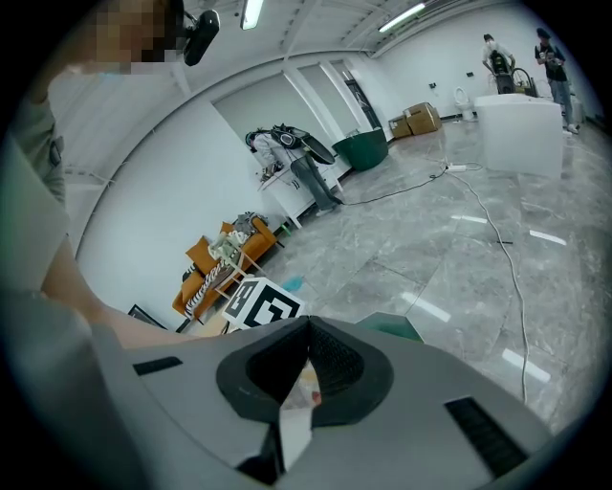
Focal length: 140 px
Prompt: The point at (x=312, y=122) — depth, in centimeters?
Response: 229.9 centimeters

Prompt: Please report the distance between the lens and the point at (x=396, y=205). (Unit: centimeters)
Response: 117.5 centimeters

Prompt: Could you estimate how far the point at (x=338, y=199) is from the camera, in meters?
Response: 1.848 meters

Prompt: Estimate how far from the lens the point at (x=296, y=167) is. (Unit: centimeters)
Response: 155.3 centimeters

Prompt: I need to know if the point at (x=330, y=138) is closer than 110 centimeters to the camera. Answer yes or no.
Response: No

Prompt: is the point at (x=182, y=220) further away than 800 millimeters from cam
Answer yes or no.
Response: Yes

